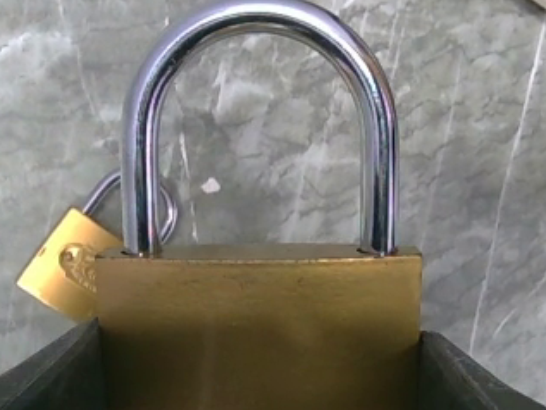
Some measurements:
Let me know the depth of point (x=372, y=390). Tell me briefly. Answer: Depth: 13.5 centimeters.
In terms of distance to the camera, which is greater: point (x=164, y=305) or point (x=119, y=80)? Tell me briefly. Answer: The more distant is point (x=119, y=80).
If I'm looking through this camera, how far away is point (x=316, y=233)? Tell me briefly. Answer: That's 27.2 centimeters.
